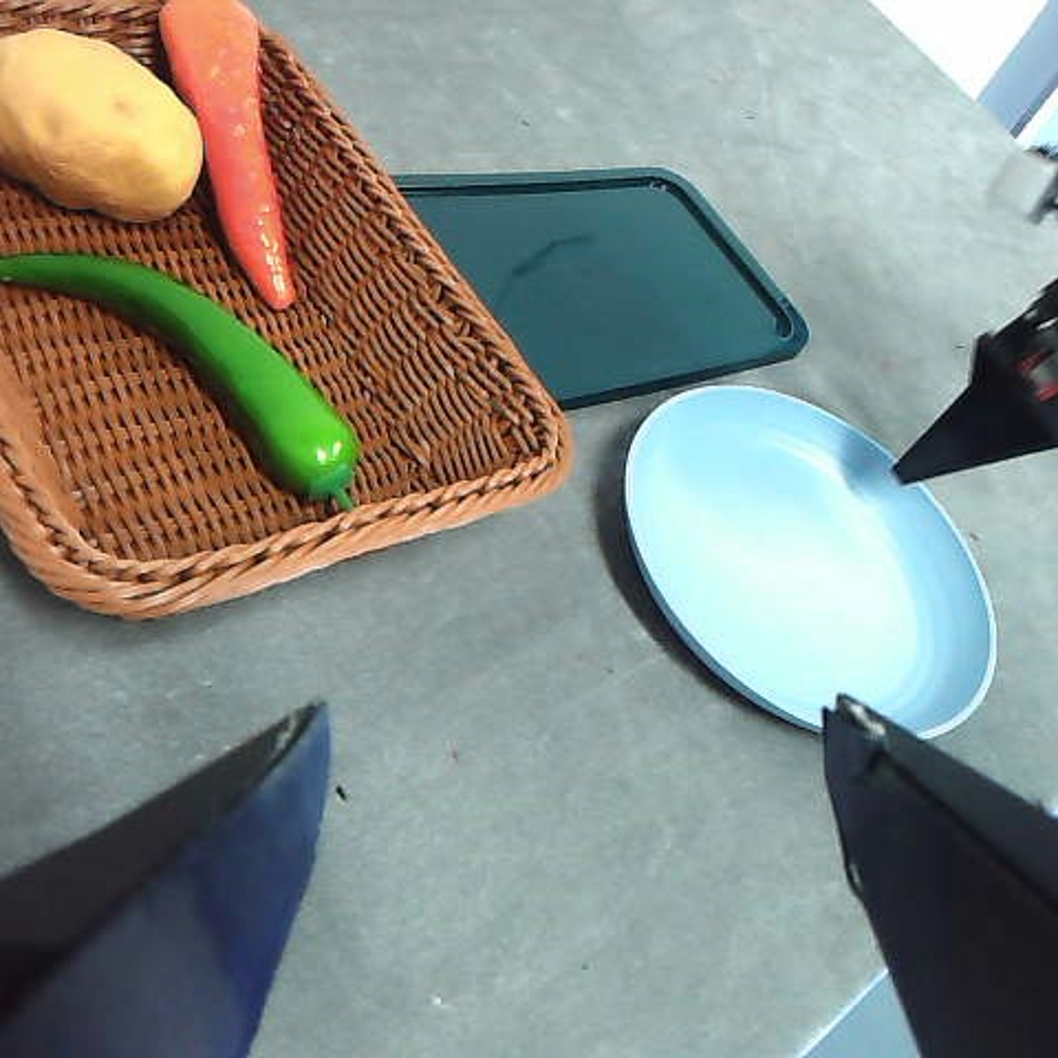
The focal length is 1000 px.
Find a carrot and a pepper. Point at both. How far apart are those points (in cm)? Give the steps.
Carrot: at (221, 131), depth ≈ 42.0 cm
Pepper: at (192, 353), depth ≈ 38.0 cm
Difference in the image plane ≈ 10.0 cm
Depth difference = 42.0 − 38.0 = 4.0 cm
Total distance = √(difference in the image plane² + depth difference²) = √(10.0² + 4.0²) = 10.8 cm
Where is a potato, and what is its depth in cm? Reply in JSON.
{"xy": [80, 122], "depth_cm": 38.8}
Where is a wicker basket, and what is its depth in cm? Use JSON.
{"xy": [102, 479], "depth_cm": 35.4}
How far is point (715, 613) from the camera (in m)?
0.446
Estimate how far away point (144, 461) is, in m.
0.364
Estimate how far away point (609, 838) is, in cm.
36.3
